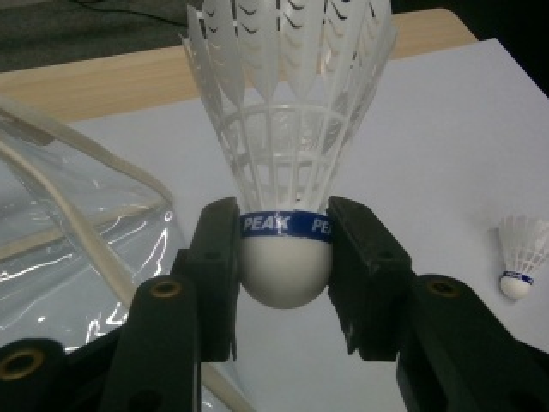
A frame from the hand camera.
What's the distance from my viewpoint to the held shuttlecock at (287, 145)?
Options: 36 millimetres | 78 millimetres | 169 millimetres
78 millimetres

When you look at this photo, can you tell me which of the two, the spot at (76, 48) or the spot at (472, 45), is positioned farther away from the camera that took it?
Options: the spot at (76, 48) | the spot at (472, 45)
the spot at (76, 48)

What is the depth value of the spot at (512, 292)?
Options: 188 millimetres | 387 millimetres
387 millimetres

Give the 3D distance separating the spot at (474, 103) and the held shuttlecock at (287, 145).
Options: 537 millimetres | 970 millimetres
537 millimetres

